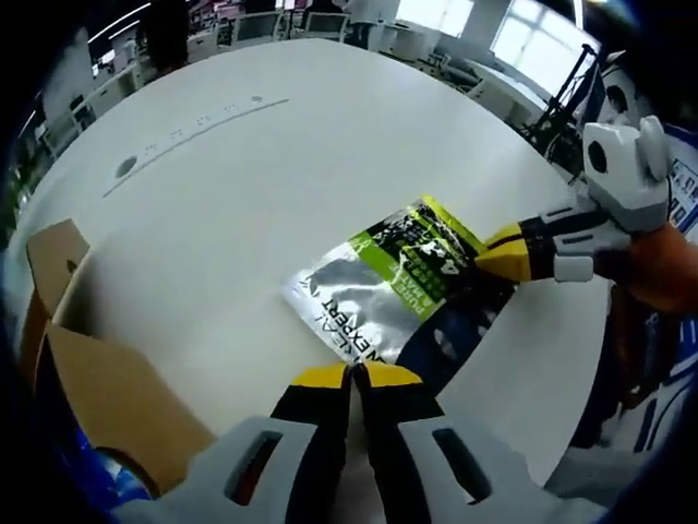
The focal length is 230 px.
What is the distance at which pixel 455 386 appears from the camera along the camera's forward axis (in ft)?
0.426

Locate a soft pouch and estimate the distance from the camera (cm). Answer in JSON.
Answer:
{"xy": [388, 286], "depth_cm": 15.4}

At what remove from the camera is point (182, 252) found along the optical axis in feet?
0.459

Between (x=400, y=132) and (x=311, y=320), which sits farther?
(x=400, y=132)

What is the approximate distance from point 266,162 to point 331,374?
191mm

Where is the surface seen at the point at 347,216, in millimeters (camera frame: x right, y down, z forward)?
(-8, -34, 178)

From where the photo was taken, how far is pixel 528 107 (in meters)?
1.059

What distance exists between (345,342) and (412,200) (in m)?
0.135

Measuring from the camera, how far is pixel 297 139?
21.6 cm

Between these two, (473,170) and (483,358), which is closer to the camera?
(483,358)

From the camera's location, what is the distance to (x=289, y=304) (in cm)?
14.0

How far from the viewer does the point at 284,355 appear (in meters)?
0.125

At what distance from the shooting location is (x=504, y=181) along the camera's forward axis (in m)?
0.253

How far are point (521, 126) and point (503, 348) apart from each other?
3.464m

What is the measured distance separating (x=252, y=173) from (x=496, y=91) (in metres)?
2.751

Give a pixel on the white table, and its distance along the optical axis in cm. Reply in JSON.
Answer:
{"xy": [252, 187], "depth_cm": 17.7}

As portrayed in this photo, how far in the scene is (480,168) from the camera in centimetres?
25.2

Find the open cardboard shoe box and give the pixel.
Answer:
(104, 397)

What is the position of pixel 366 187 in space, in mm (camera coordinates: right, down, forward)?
(8, -64, 197)
